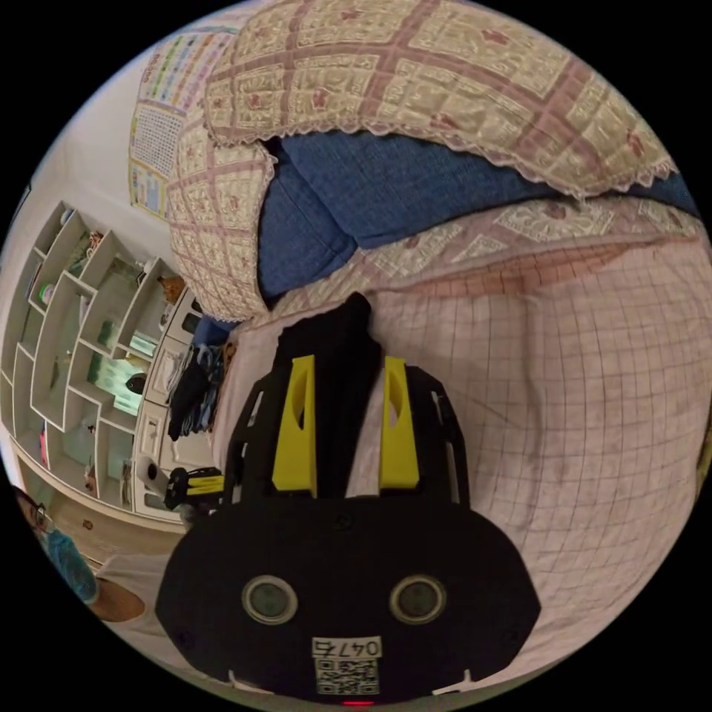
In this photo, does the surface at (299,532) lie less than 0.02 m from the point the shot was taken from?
No.

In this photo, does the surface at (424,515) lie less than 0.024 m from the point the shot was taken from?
No.

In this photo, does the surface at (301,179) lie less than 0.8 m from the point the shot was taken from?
Yes.

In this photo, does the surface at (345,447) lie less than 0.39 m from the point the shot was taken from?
Yes.

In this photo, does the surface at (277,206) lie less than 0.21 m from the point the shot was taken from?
No.

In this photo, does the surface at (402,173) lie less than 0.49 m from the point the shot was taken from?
Yes.

